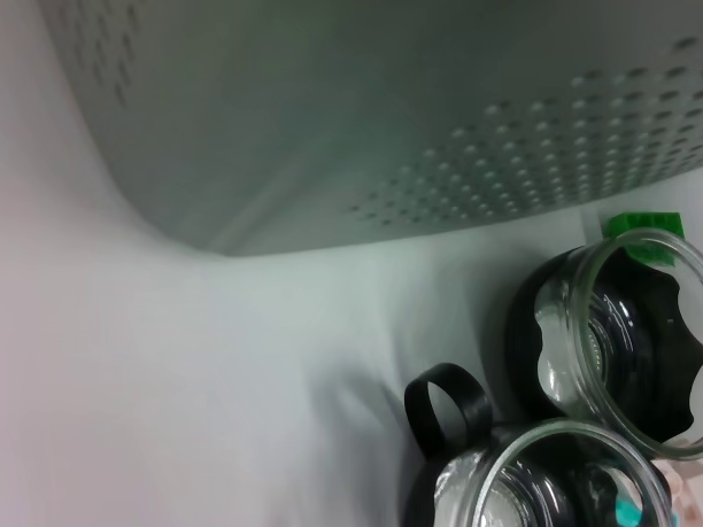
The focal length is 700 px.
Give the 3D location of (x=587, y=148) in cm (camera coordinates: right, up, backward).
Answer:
(5.6, 2.7, -16.8)

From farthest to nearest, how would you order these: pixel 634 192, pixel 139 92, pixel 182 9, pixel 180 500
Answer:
pixel 634 192 > pixel 180 500 > pixel 139 92 > pixel 182 9

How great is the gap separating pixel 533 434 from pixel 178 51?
142mm

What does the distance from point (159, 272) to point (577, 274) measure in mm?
131

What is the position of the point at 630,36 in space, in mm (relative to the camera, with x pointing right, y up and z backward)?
(42, 34, -106)

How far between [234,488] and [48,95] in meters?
0.129

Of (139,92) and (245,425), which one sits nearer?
(139,92)

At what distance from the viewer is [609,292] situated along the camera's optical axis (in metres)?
0.265

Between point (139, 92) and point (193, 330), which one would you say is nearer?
point (139, 92)

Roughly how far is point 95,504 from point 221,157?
107 mm

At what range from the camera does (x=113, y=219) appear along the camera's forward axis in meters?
0.209

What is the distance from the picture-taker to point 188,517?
0.198 metres

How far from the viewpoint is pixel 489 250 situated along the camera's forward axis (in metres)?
0.266

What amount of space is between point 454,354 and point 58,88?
15.5 centimetres

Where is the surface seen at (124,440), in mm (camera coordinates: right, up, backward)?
(-63, -49, -196)

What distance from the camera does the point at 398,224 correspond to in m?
0.213

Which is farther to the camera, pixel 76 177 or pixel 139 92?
pixel 76 177

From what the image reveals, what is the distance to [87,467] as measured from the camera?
0.190 metres

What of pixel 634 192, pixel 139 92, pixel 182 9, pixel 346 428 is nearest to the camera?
pixel 182 9

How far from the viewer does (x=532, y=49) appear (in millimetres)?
104

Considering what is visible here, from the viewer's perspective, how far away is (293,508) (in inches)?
8.31

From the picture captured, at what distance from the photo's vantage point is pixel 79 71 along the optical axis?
7.50 inches

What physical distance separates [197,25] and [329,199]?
0.212 feet
